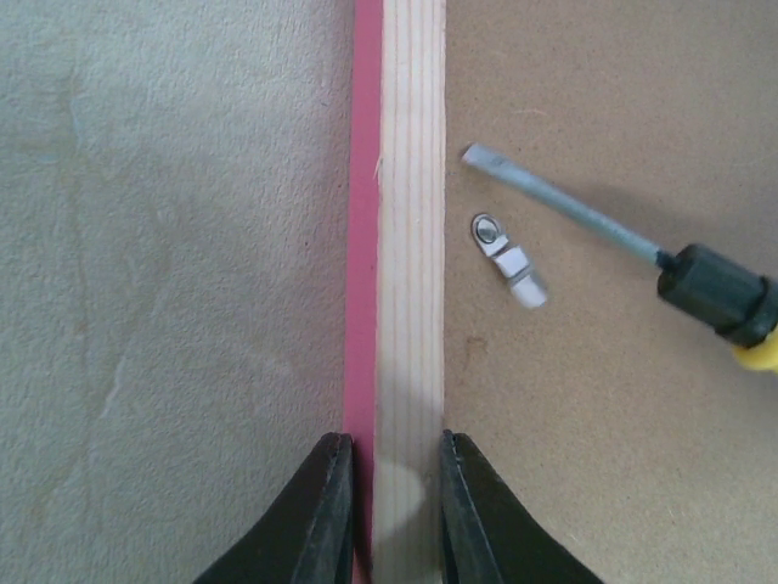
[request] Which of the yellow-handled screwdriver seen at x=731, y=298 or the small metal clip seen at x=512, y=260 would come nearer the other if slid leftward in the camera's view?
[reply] the yellow-handled screwdriver
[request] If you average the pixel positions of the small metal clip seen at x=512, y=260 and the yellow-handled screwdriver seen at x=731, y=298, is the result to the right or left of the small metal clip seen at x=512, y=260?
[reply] right
